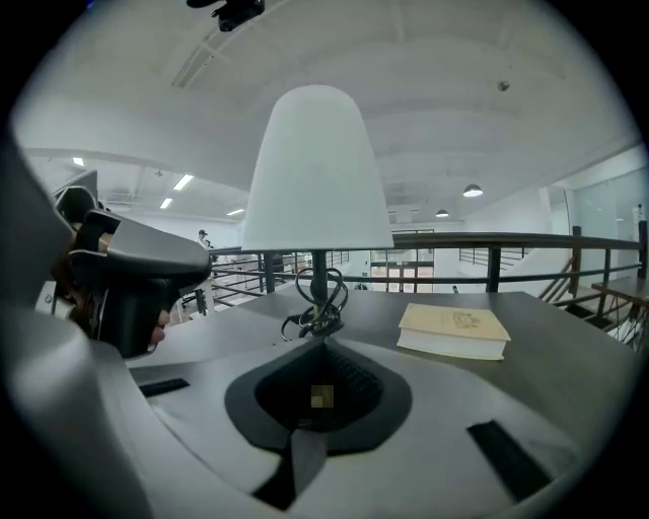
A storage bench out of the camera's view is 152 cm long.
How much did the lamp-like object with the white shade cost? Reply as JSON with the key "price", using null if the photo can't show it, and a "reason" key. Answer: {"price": null, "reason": "The photo doesn't show what it cost, so I can't tell."}
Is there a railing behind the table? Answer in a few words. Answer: Yes, there is.
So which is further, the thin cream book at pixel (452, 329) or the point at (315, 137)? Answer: the thin cream book at pixel (452, 329)
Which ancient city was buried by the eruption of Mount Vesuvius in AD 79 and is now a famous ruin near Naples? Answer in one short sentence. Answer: The city was Pompeii.
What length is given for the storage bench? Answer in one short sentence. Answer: The storage bench is 152 cm long.
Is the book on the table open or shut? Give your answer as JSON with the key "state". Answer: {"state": "shut"}
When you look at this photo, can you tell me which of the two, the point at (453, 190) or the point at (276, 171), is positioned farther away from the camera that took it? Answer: the point at (453, 190)
